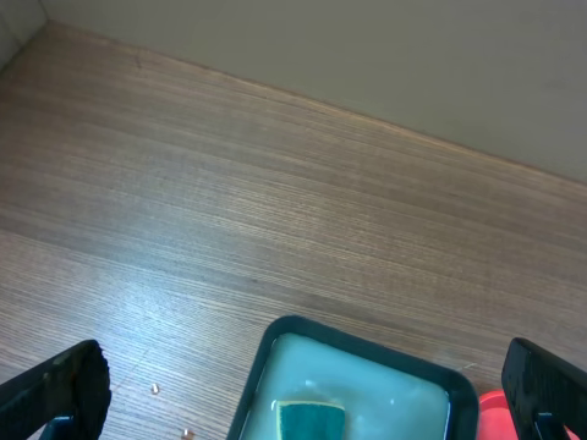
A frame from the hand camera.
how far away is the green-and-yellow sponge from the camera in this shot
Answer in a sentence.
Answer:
The distance between the lens and the green-and-yellow sponge is 314 millimetres.
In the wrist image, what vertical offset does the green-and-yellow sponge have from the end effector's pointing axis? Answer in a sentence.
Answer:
The gripper's vertical error to the green-and-yellow sponge, expressed in its own frame, is 209 millimetres down.
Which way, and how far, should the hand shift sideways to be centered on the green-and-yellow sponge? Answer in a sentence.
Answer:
With respect to the gripper tips, the lateral displacement of the green-and-yellow sponge is 3 millimetres right.
